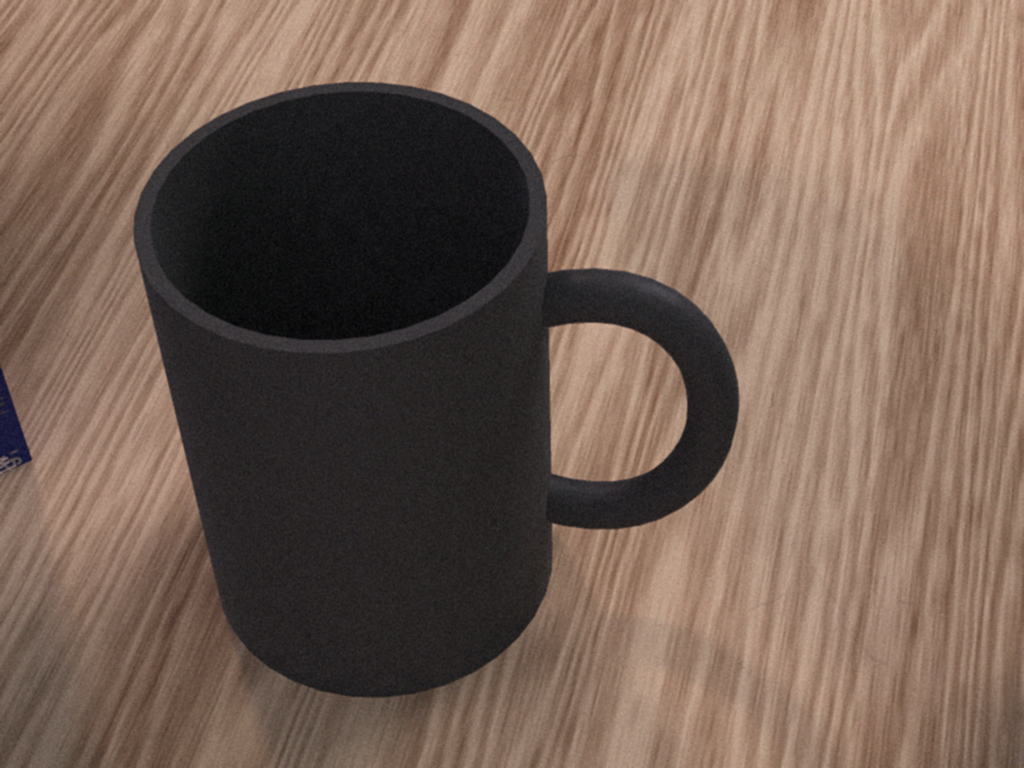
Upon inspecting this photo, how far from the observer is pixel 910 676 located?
36.2cm

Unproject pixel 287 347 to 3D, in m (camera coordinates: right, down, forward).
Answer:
(-0.037, -0.006, 0.291)

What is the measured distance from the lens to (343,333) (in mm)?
384

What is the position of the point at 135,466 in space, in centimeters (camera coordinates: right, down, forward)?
(-8.7, 1.9, 40.8)

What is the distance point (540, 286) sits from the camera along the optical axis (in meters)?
0.32

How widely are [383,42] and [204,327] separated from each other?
0.796 ft

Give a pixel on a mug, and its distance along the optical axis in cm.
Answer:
(401, 436), 30.7 cm

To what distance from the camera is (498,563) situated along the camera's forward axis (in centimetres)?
34.8

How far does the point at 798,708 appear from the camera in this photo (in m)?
0.36

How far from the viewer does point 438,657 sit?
35.6cm

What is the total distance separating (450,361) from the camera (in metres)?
0.30

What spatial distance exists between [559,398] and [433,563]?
0.306 feet

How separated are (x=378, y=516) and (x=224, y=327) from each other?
49mm

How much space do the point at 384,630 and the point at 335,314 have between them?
0.238ft

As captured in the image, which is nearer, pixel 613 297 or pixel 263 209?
pixel 613 297

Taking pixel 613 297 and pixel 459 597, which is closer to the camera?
pixel 613 297

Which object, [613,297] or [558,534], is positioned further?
[558,534]

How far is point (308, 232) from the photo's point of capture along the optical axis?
36.2 centimetres
